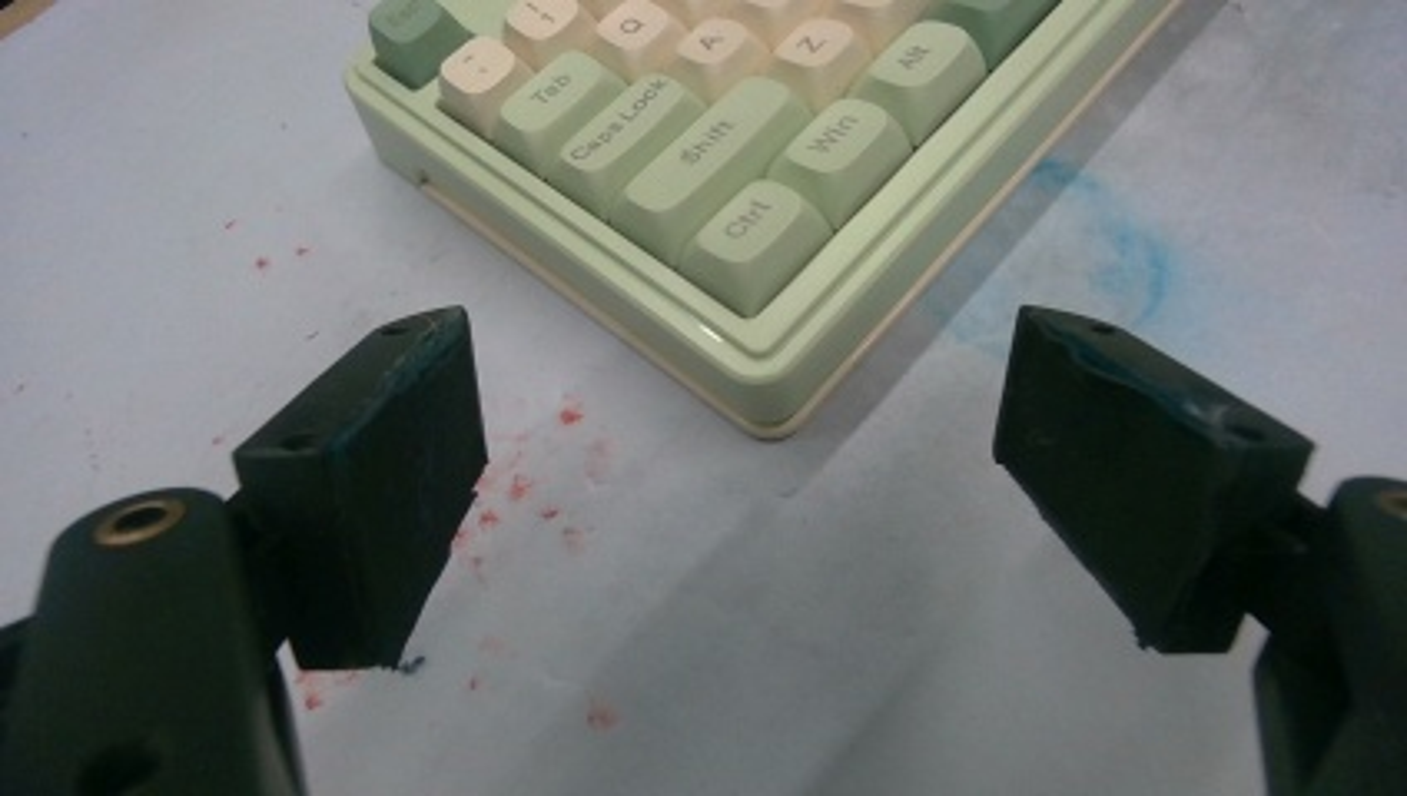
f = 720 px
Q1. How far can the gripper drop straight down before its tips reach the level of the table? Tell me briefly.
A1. I'd estimate 3 cm.

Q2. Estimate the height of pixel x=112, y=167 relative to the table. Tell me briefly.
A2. It's 0 cm up.

